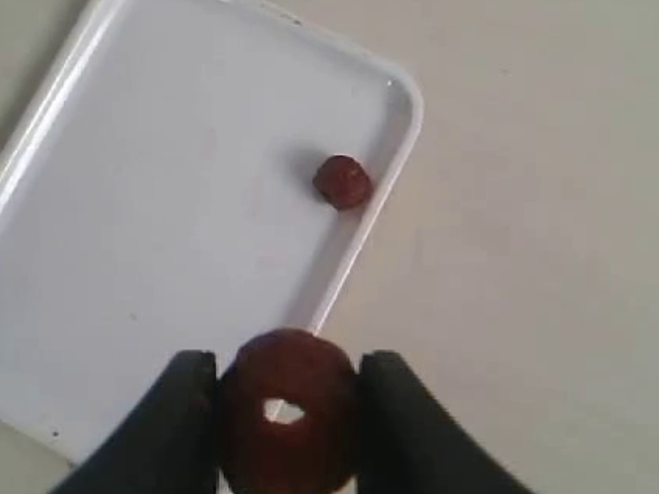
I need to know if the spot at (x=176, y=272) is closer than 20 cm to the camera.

no

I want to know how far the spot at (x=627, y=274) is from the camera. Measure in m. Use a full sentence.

The spot at (x=627, y=274) sits 0.415 m from the camera.

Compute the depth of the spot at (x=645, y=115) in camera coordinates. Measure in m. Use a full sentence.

From the viewpoint of this photo, the spot at (x=645, y=115) is 0.422 m away.

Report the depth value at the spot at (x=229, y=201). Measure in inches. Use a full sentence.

Relative to the camera, the spot at (x=229, y=201) sits at a depth of 16.3 in.

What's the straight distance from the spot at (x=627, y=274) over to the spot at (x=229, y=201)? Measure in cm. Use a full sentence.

A string stretched from the spot at (x=627, y=274) to the spot at (x=229, y=201) would measure 21.3 cm.

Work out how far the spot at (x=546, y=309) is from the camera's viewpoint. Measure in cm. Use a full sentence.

The spot at (x=546, y=309) lies at roughly 41.4 cm from the camera.

